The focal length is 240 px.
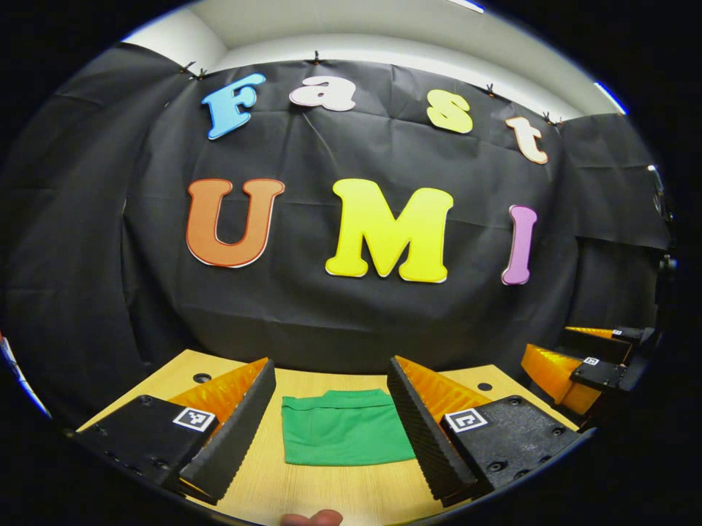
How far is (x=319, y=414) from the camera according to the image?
1.308 feet

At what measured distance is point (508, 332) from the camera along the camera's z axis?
2.009ft

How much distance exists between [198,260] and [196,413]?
0.64 m

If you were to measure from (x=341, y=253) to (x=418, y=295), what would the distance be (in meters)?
0.24

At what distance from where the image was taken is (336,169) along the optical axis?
1.934 ft

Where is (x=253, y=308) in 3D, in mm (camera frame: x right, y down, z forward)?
(-262, 140, 580)

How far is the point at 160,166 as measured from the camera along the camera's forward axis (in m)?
0.51

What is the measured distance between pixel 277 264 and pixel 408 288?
349 mm

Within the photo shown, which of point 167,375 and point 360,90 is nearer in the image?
point 167,375

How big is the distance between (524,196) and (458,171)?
0.816 feet

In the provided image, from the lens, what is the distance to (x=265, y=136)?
58.1 centimetres

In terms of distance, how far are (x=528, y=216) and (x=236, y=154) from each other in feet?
3.03

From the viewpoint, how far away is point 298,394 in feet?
1.57

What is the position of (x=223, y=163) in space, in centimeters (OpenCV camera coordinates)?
(-38.0, -34.8, 57.3)

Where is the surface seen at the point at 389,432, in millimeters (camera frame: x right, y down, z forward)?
(83, 375, 338)

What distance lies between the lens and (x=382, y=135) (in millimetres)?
595

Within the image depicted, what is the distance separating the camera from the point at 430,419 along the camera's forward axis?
7.0cm

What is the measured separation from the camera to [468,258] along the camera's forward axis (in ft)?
1.95

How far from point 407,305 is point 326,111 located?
699 millimetres

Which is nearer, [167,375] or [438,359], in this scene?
[167,375]

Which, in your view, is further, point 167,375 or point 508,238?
point 508,238
